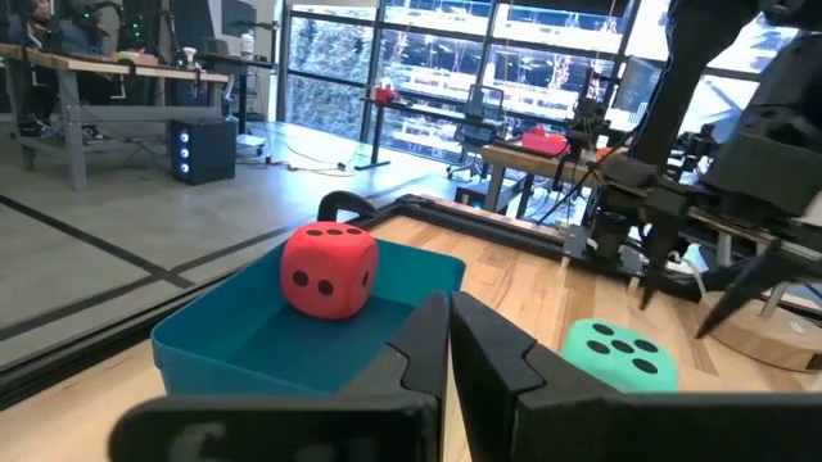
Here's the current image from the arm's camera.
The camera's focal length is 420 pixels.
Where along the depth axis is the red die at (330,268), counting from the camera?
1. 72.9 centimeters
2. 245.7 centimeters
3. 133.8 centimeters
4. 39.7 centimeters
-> 4
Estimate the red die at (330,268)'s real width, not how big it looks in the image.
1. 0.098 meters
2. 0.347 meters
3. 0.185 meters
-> 1
